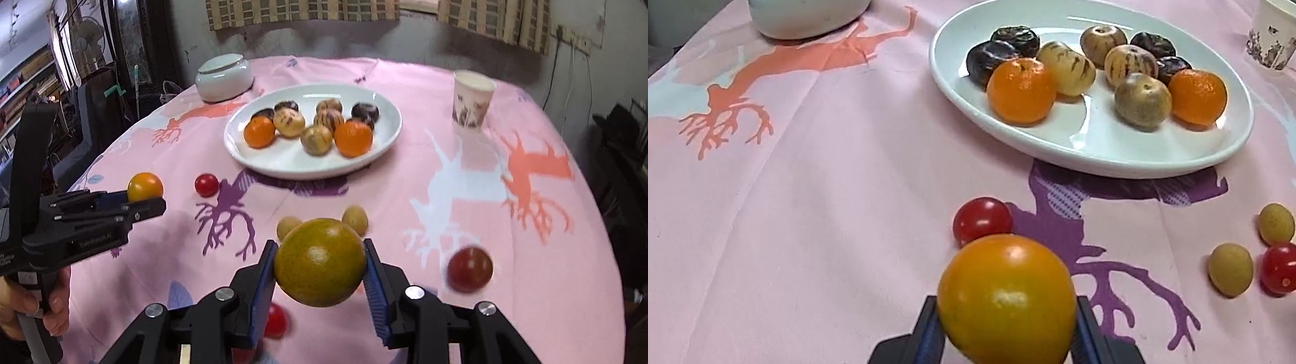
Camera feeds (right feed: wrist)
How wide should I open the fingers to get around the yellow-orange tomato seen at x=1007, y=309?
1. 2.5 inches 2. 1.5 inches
2.

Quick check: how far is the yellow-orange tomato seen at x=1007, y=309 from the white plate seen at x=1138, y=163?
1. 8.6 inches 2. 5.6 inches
2.

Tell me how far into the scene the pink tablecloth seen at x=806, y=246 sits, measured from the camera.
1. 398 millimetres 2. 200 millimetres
2.

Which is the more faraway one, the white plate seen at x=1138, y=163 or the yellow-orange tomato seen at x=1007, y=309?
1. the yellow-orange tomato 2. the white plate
2.

